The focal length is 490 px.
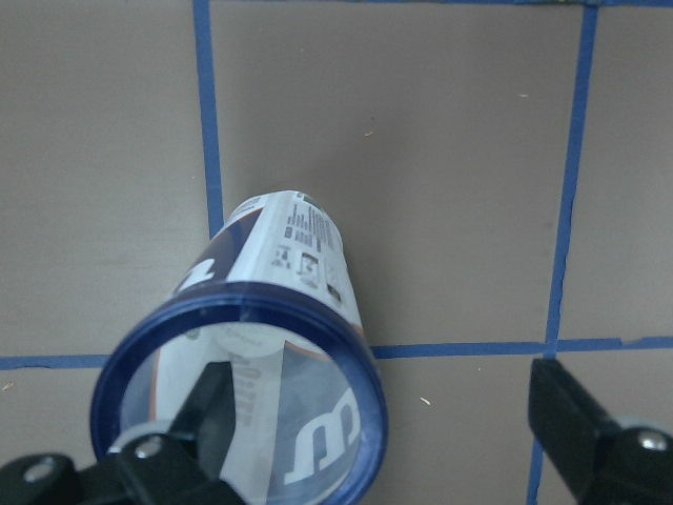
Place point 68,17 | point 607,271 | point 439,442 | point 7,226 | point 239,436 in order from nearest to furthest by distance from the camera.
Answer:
point 239,436
point 68,17
point 7,226
point 607,271
point 439,442

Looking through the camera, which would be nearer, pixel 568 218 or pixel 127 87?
pixel 127 87

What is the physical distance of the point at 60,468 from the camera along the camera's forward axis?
0.093 meters

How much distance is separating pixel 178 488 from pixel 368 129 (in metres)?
0.266

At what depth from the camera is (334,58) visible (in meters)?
0.306

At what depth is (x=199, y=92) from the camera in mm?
305

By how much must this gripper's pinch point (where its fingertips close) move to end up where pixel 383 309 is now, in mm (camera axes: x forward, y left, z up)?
(190, -16, -3)

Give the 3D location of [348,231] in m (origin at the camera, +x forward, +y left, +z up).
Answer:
(0.333, -0.002, 0.013)

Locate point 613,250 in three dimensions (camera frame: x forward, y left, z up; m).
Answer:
(0.350, -0.192, 0.000)

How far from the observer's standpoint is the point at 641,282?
1.174 feet

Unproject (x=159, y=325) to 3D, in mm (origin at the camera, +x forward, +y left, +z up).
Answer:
(132, 50, -20)

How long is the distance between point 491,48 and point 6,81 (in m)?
0.300

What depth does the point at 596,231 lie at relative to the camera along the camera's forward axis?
34.6 cm

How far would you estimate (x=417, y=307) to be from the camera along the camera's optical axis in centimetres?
35.0

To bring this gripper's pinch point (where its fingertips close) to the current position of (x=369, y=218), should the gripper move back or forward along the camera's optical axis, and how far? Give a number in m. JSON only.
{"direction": "forward", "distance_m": 0.173}

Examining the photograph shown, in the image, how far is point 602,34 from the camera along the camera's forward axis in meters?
0.314

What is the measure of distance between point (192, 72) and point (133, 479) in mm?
267

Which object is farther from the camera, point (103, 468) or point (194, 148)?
point (194, 148)

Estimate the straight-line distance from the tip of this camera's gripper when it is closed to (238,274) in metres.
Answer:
0.055

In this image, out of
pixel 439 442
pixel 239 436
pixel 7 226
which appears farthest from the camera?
pixel 439 442

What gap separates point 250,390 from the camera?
0.169 metres

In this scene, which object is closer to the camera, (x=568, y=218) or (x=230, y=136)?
(x=230, y=136)

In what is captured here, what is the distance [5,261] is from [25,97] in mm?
107

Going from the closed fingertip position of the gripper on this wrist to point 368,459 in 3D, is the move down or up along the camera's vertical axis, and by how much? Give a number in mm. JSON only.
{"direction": "down", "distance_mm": 21}

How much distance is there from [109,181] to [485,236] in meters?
0.252

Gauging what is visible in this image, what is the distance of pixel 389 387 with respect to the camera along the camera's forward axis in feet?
1.195

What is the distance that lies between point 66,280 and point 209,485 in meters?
0.297
